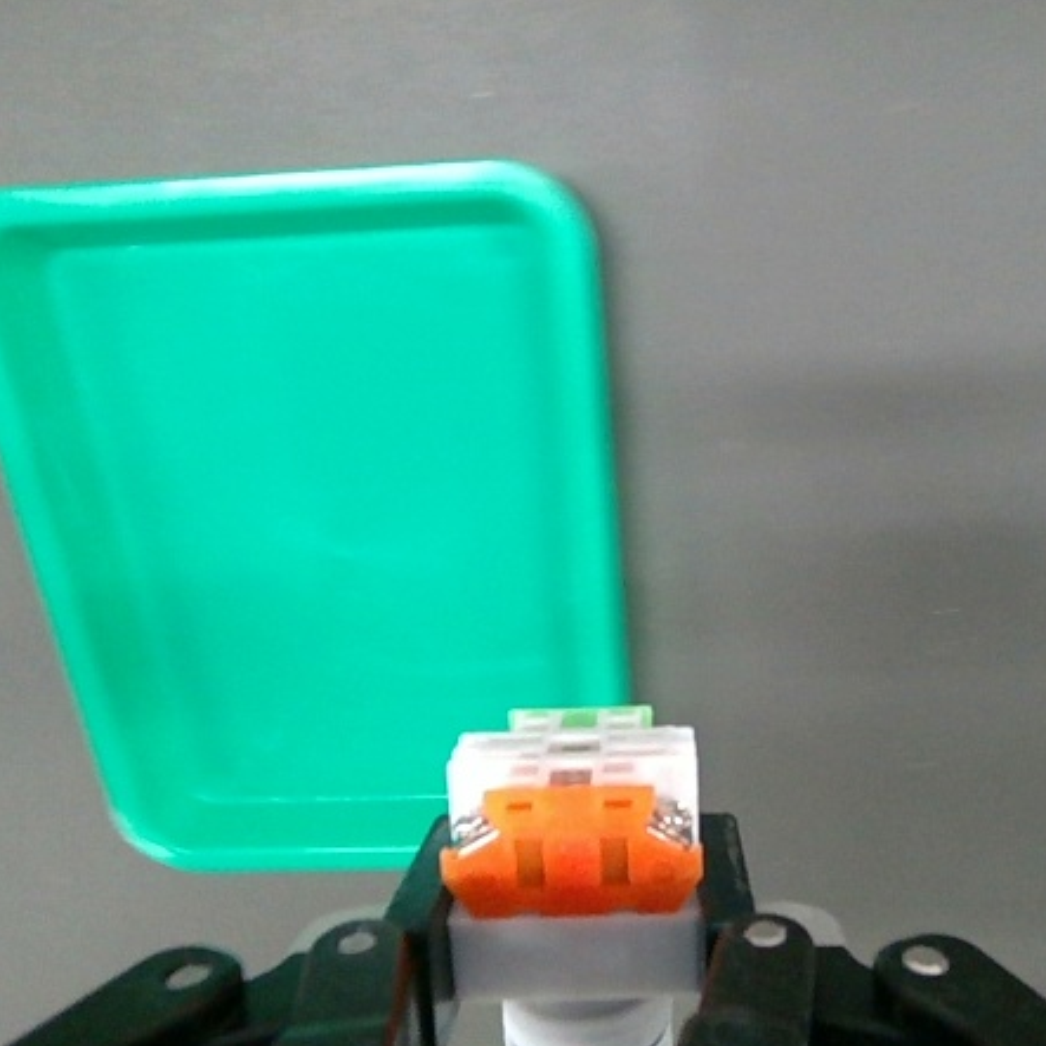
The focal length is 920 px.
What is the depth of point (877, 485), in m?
0.41
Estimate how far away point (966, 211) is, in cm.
37.1
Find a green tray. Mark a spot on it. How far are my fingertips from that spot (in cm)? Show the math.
Where the fingertips would meet: at (587, 906), depth ≈ 16.4 cm
Green tray: at (293, 407), depth ≈ 40.9 cm
Ahead = object depth − fingertip depth = 40.9 − 16.4 = 24.5 cm
Right of the fingertips ≈ -14.7 cm
Down from the fingertips ≈ -13.1 cm
Straight-line distance = √(ahead² + right² + down²) = √(24.5² + (-14.7)² + (-13.1)²) = 31.4 cm
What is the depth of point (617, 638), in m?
0.42
